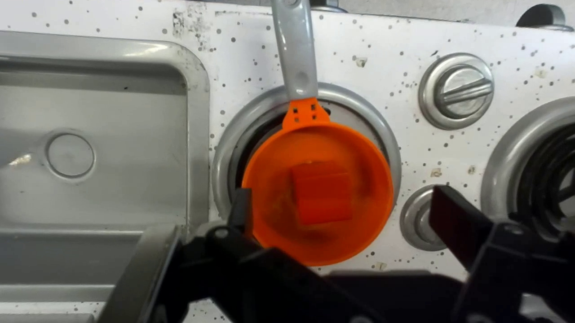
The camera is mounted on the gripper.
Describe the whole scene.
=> A toy-like kitchen surface, white with dark speckles, is seen from above. A grey sink is on the left, an orange pan holding a red-orange block sits on a burner in the middle, and knobs and another burner are on the right. Dark gripper parts reach in from the bottom of the view.
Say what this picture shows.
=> An orange pan with a red-orange block in it sits on a stove burner, seen from above with dark gripper parts at the bottom edge.
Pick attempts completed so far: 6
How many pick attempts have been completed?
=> 6 attempts
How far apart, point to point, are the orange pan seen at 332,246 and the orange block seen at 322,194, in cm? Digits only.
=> 3.9
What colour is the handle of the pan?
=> Grey
